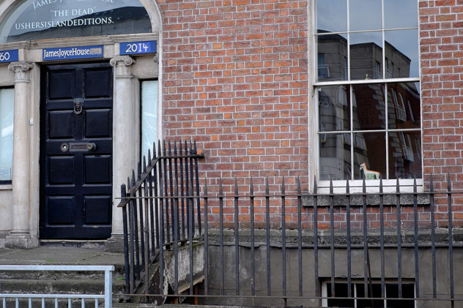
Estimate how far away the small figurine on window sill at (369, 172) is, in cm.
759.0
